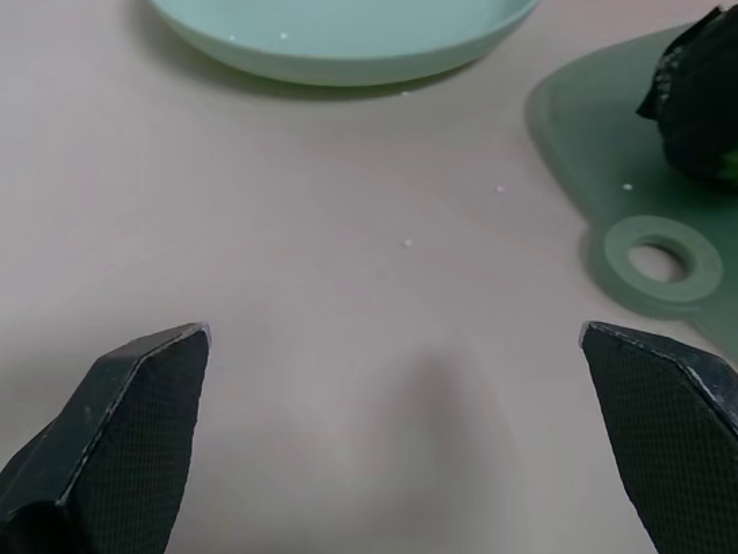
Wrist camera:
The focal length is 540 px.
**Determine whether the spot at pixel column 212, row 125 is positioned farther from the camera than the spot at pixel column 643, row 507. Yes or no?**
yes

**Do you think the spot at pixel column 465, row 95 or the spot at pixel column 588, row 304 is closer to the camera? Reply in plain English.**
The spot at pixel column 588, row 304, by the look of it.

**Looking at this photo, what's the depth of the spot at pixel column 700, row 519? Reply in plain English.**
Estimated at 6.8 centimeters.

